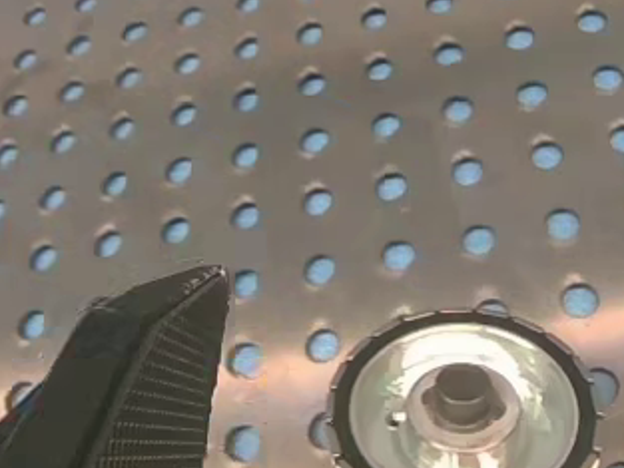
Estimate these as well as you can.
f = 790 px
(1) In this image, is the roller at pixel x=459, y=449 over 0.24 meters away from the camera? Reply YES or NO.
Solution: NO
(2) In this image, is the point at x=327, y=150 over 0.4 meters away from the camera? Reply YES or NO.
Solution: NO
(3) In this image, is the point at x=52, y=319 over 0.1 meters away from the camera? Reply YES or NO.
Solution: YES
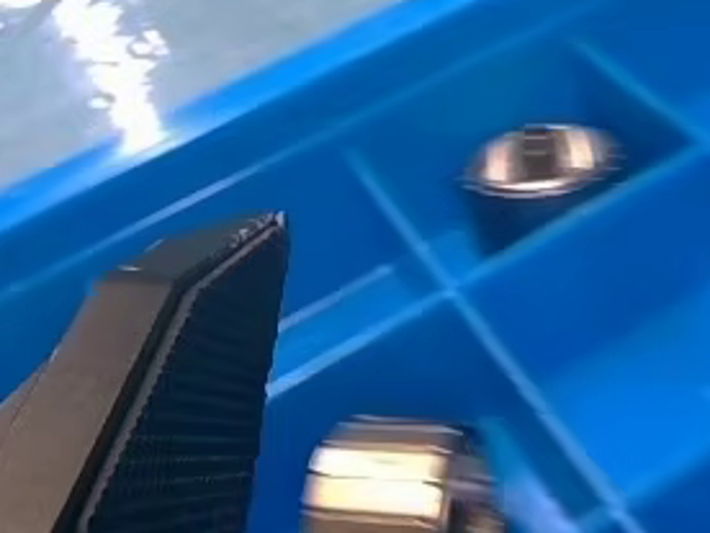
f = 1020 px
(4) In this image, is the point at x=577, y=457 over 0.35 meters away from the camera? Reply YES or NO.
Solution: NO
(5) In this image, is the shiny silver metal roller at pixel x=392, y=518 over 0.2 meters away from the camera? Reply YES or NO.
Solution: NO
(6) In this image, is the point at x=11, y=245 over 0.3 meters away from the camera? Reply YES or NO.
Solution: NO
